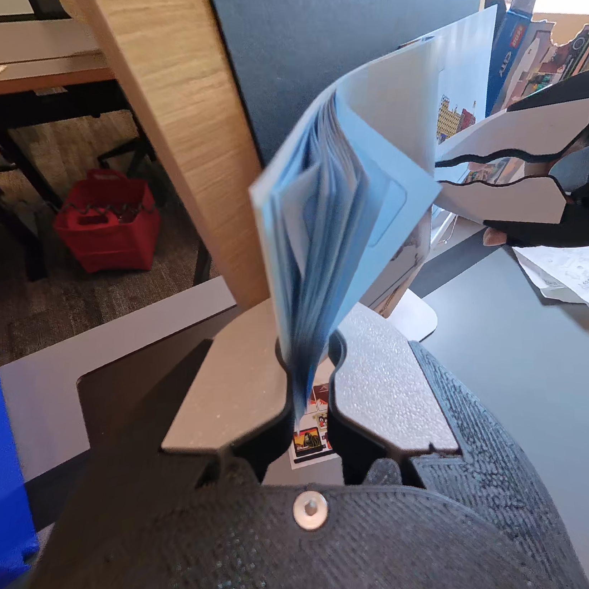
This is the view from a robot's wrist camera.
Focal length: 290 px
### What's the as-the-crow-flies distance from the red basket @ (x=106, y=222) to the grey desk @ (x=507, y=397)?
153.3 centimetres

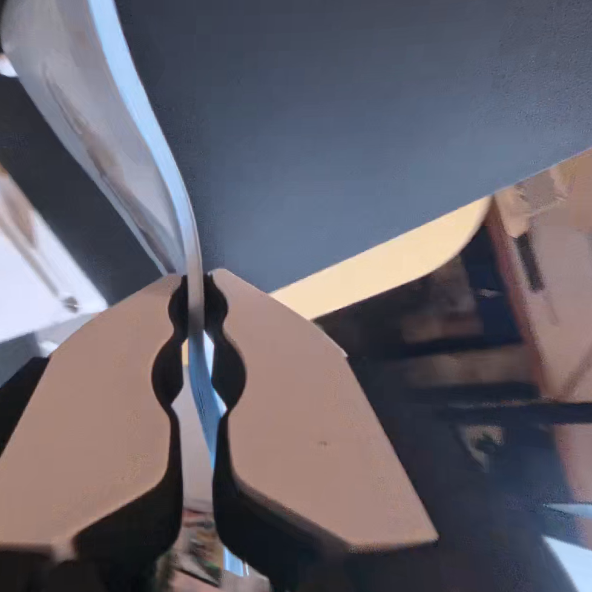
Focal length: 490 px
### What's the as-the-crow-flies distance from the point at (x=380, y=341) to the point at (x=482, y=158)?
208.1 centimetres

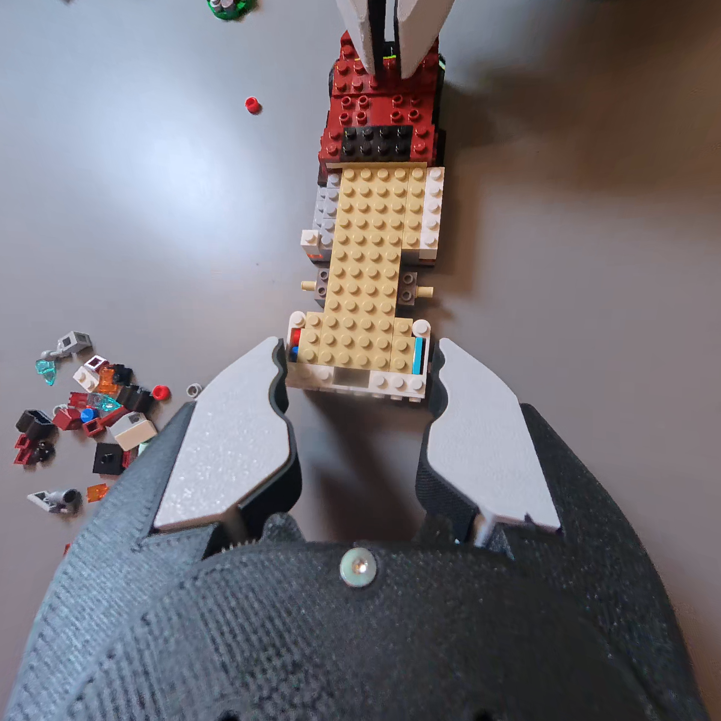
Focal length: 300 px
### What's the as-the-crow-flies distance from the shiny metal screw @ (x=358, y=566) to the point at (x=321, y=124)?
21.2 centimetres

